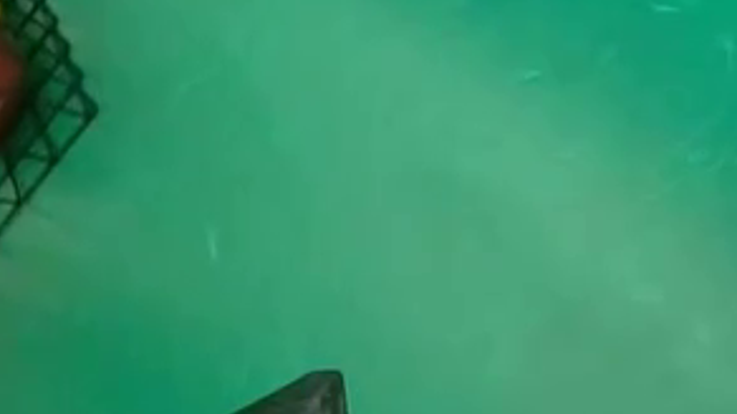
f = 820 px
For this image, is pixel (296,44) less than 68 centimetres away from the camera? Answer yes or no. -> yes
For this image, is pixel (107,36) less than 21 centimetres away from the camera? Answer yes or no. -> no
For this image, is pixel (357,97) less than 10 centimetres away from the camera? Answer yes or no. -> no
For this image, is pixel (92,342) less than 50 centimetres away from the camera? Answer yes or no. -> yes
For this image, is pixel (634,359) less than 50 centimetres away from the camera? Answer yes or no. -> yes
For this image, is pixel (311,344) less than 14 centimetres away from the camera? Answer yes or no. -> no
